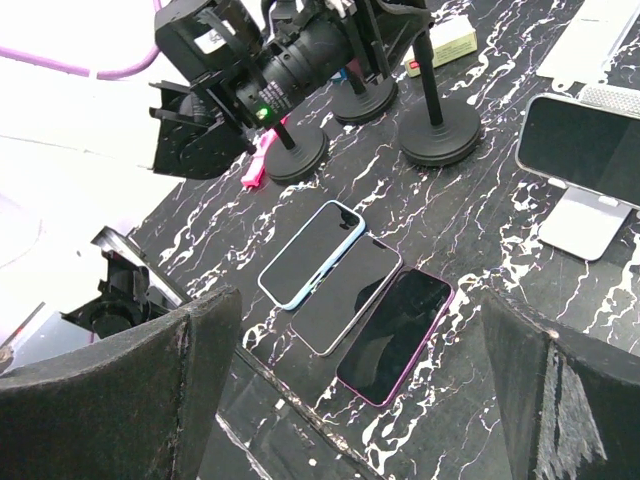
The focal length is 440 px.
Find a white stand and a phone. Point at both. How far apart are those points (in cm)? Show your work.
White stand: at (579, 227), depth: about 44.3 cm
Phone: at (376, 364), depth: about 44.9 cm
Gap in the image plane: about 25.2 cm
Depth gap = 44.9 - 44.3 = 0.6 cm
Straight-line distance = sqrt(gap in the image plane^2 + depth gap^2) = sqrt(25.2^2 + 0.6^2) = 25.2 cm
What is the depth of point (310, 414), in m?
0.457
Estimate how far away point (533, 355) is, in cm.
10.0
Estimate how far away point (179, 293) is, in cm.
62.5
